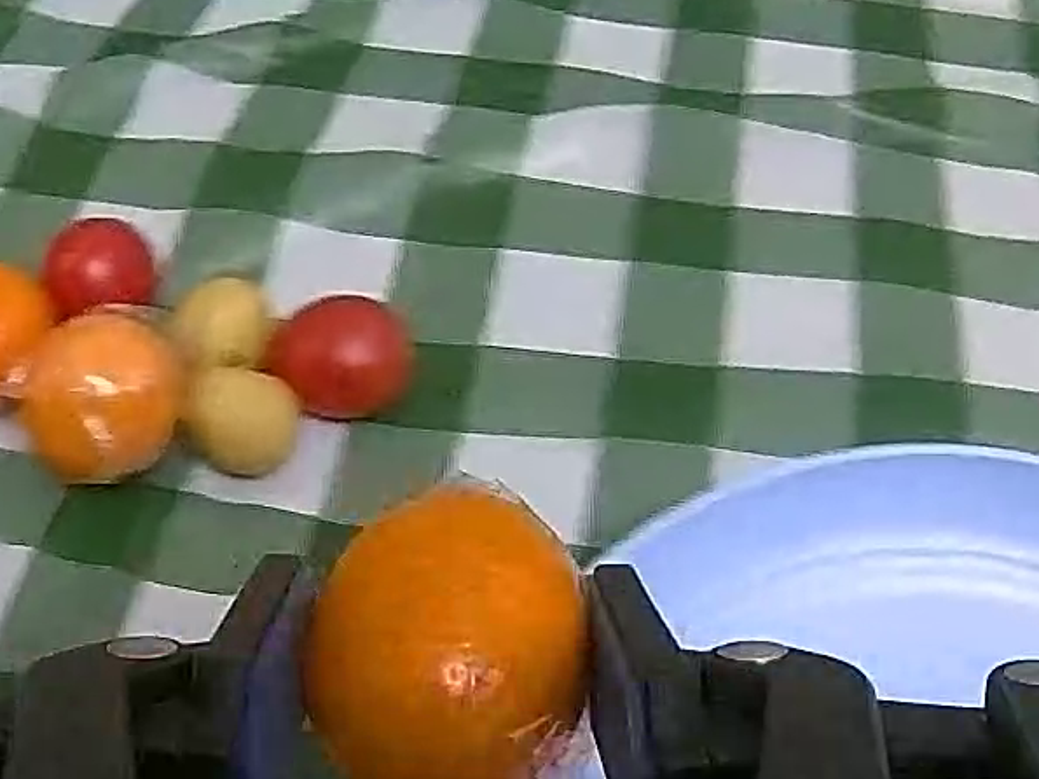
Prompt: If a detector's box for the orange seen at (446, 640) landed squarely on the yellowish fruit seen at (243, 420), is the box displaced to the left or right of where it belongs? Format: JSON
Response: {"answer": "left"}

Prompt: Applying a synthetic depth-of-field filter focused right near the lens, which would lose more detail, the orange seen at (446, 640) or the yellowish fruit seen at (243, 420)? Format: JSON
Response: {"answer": "the yellowish fruit"}

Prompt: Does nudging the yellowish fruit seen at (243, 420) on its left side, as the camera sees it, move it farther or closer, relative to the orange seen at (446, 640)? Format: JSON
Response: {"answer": "closer"}

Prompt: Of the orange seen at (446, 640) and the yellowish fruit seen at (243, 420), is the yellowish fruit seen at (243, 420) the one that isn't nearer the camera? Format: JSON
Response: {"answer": "yes"}

